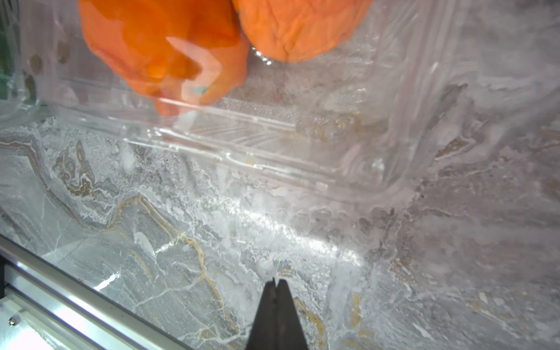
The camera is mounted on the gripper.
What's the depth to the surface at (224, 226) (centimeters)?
16.2 cm
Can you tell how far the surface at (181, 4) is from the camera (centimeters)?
8.5 cm
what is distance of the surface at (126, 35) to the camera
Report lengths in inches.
3.3 in
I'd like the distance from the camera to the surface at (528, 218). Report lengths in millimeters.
117 mm
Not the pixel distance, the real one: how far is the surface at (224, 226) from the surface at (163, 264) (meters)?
0.071 m
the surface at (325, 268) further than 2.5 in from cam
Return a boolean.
True
